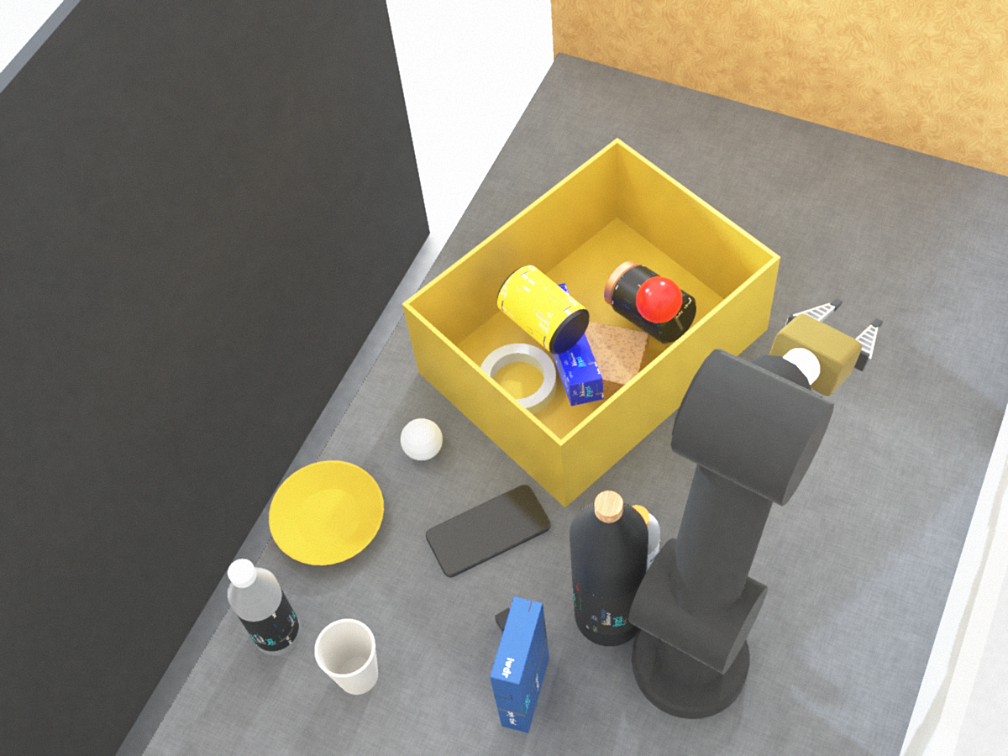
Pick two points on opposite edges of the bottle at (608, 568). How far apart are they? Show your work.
Actual size ≈ 8.4 cm
Edge pixels: (571, 568), (646, 568)
Apparent size = 646 - 571 = 75 px
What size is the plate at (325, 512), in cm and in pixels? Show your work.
Actual size ≈ 15.3 cm
Edge pixels: (273, 539), (378, 486)
Apparent size = √((378 - 273)² + (539 - 486)²) = 118 px
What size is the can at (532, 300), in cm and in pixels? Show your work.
Actual size ≈ 12.6 cm
Edge pixels: (506, 278), (579, 339)
Apparent size = √((579 - 506)² + (339 - 278)²) = 95 px
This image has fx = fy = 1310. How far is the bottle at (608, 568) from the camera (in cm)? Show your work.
Depth = focal length × actual size / apparent size = 1310 × 8.4 / 75 = 146.7 cm
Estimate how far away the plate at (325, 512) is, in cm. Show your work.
Depth = focal length × actual size / apparent size = 1310 × 15.3 / 118 = 169.9 cm
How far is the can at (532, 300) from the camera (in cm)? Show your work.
Depth = focal length × actual size / apparent size = 1310 × 12.6 / 95 = 173.7 cm
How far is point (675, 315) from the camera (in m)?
1.762
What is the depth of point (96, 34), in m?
1.609
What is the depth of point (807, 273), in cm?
191.0
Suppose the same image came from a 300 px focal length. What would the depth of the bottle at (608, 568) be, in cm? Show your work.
Depth = focal length × actual size / apparent size = 300 × 8.4 / 75 = 33.6 cm
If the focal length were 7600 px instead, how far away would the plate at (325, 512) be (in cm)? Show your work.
Depth = focal length × actual size / apparent size = 7600 × 15.3 / 118 = 985.4 cm
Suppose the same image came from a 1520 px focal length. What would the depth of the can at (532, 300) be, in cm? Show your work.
Depth = focal length × actual size / apparent size = 1520 × 12.6 / 95 = 201.6 cm
